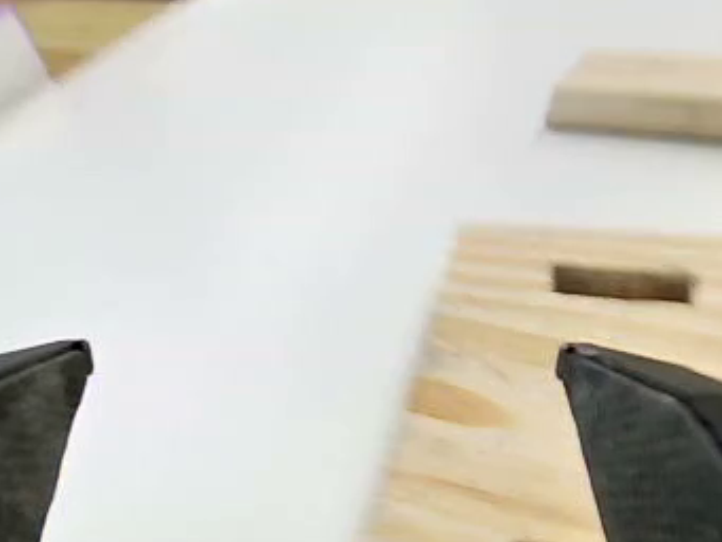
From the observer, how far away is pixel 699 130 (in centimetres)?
29.5

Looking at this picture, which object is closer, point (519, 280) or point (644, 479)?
point (644, 479)

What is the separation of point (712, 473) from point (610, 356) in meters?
0.028

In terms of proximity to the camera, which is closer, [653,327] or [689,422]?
[689,422]

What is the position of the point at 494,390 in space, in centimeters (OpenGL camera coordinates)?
(3.7, -3.3, -17.9)

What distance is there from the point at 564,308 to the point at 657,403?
12.7cm

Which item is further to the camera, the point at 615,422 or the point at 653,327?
the point at 653,327

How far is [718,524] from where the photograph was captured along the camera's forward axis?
6.4 centimetres

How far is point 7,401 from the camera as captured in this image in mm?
73

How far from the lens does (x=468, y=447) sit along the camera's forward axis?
0.166 meters

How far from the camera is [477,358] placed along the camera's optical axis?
18.8 centimetres

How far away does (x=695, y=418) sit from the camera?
0.069m

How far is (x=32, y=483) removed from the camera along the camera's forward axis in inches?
3.04

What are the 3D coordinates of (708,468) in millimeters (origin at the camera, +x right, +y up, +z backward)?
(34, -20, -65)

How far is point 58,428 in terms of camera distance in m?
0.085

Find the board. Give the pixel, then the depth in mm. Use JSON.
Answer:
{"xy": [500, 473], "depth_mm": 159}

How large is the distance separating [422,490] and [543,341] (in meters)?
0.060

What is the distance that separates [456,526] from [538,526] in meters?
0.018
